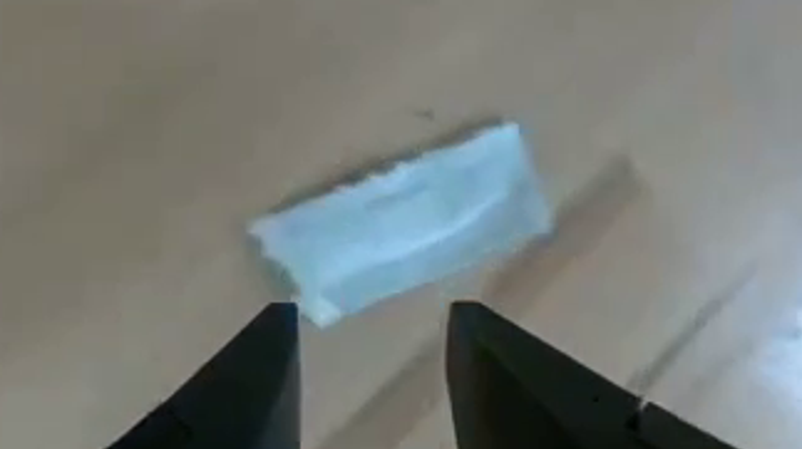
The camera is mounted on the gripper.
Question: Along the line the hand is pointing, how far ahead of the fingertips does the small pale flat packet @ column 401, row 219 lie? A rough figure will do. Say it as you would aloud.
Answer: four centimetres

